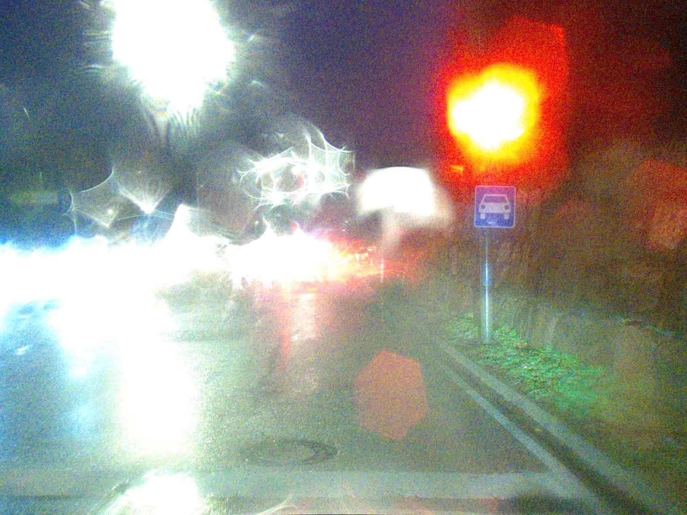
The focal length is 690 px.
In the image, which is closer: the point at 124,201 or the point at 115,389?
the point at 115,389

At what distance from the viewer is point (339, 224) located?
7140cm

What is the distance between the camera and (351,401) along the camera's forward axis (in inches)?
297

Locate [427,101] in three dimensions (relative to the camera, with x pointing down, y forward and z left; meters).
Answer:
(-2.24, 10.44, -1.25)

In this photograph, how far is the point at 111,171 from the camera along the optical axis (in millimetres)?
19931

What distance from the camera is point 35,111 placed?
19030 millimetres

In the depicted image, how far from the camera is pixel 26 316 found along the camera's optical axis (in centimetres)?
1919

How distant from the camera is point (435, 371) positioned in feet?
34.6

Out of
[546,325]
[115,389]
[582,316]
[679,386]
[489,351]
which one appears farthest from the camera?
[489,351]

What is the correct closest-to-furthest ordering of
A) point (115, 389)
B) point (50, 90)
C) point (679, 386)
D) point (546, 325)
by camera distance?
point (679, 386)
point (115, 389)
point (546, 325)
point (50, 90)

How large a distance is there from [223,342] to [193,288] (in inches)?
565

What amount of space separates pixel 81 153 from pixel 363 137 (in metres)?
9.93

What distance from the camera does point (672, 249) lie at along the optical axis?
625 cm

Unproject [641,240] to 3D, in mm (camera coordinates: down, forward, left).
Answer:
(-161, 6813, -2913)

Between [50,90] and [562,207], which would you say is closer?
[562,207]

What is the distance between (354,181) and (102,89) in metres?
9.32

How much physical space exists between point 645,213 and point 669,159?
0.68 metres

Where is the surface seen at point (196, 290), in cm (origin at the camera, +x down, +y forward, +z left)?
(115, 2528, 539)

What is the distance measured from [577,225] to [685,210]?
4.21 metres

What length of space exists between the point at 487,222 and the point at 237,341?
4.50 meters

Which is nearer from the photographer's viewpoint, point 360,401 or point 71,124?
point 360,401

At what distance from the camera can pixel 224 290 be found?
86.1 feet

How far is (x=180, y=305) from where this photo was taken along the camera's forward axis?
1875 centimetres
